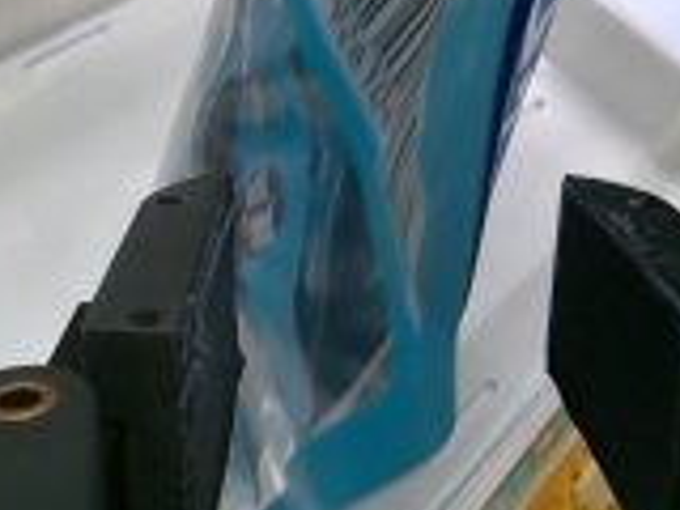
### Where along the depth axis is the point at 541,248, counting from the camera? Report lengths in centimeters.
31.7 cm

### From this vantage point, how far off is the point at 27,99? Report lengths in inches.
11.2 in

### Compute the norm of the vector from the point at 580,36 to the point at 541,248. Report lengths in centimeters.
9.4 cm

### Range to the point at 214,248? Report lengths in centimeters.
9.3 cm

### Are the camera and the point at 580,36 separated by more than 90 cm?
Nope

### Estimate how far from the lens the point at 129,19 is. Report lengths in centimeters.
31.6 cm

